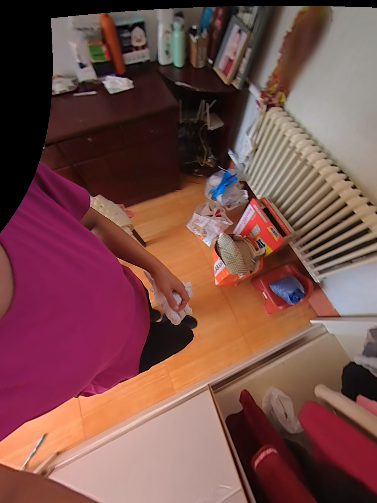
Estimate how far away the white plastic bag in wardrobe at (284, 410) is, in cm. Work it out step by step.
Edge pixels: (265, 393), (302, 431)
Physical span: about 30.0 cm
Span in the image = sqrt((302 - 265)^2 + (431 - 393)^2) = 53 px
Focal length: about 180 px
Depth = focal length * physical span / span in the image = 180 * 30.0 / 53 = 101.9 cm
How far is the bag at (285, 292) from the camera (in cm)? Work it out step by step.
Edge pixels: (279, 279), (298, 302)
Physical span: about 20.6 cm
Span in the image = sqrt((298 - 279)^2 + (302 - 279)^2) = 30 px
Depth = focal length * physical span / span in the image = 180 * 20.6 / 30 = 123.6 cm
